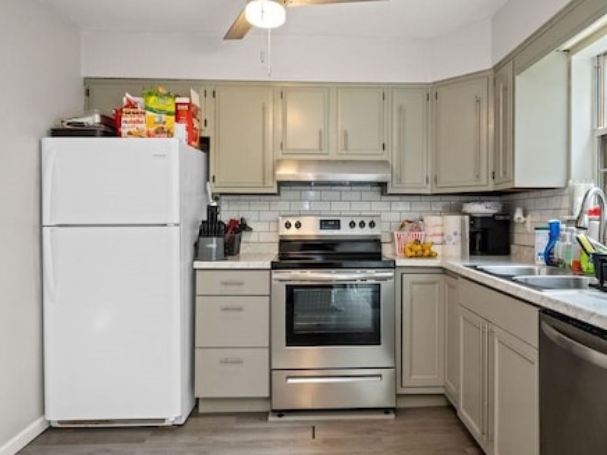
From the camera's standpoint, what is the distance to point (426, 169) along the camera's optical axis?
316 cm

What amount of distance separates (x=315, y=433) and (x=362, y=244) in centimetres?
133

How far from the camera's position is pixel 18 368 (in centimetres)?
244

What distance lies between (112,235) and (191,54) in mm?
1446

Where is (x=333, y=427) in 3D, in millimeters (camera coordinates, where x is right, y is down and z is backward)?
(177, 1159, -2580)

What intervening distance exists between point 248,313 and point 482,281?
4.61ft

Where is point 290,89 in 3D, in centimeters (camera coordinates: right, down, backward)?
(-9, -99, -317)

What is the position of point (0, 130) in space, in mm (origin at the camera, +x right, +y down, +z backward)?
(-1511, -490, -2304)

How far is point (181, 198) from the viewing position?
262 centimetres

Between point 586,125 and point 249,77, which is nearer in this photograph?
point 586,125

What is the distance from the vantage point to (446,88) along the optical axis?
3079 millimetres

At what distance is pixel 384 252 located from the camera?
3.40 metres

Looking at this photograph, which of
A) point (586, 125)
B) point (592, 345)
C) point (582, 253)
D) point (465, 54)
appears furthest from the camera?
point (465, 54)

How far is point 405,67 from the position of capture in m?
3.15

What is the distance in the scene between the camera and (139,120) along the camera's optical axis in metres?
2.70

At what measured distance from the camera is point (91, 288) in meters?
2.57

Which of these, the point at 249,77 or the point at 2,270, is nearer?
the point at 2,270

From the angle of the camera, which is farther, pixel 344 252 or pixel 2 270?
pixel 344 252

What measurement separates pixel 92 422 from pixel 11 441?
393 mm

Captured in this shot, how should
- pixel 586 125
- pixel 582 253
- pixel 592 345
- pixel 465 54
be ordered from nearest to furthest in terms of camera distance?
pixel 592 345, pixel 582 253, pixel 586 125, pixel 465 54

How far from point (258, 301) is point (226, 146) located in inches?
44.8

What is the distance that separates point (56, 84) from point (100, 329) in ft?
5.05

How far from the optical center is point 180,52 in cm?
318
